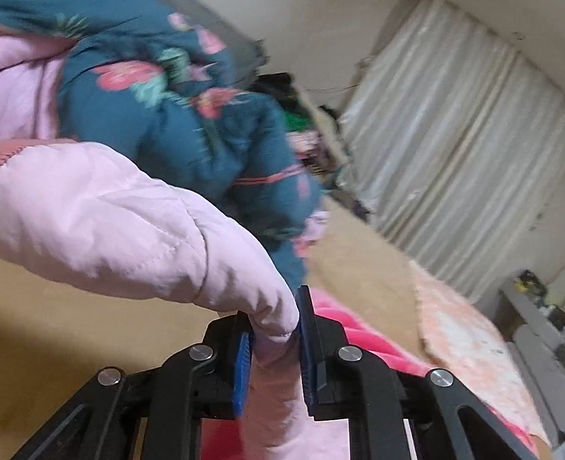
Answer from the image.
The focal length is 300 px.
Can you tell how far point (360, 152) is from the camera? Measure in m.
2.580 m.
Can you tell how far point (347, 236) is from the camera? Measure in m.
1.246 m.
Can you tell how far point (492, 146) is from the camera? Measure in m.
2.123 m.
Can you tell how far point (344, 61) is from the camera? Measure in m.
2.469 m.
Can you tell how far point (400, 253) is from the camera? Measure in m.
1.536 m.
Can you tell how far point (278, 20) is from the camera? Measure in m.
1.907 m.
